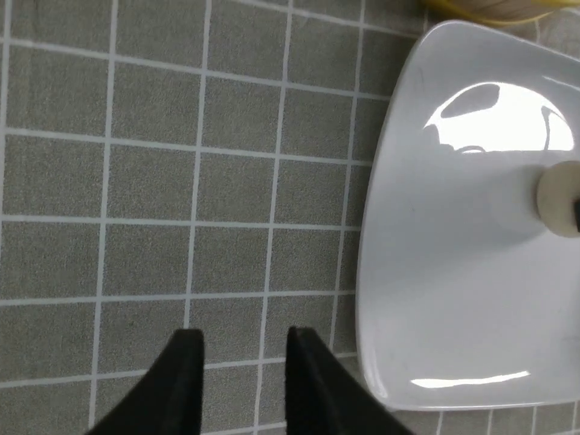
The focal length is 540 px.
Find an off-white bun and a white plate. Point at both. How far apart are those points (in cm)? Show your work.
Off-white bun: pixel (572, 180), depth ≈ 34.8 cm
White plate: pixel (483, 290), depth ≈ 37.1 cm
Gap in the image plane ≈ 8.6 cm
Depth gap = 37.1 - 34.8 = 2.3 cm
Straight-line distance = sqrt(gap in the image plane^2 + depth gap^2) = sqrt(8.6^2 + 2.3^2) = 8.9 cm
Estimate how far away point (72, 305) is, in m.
0.28
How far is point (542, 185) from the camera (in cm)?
36.5
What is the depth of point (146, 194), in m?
0.28
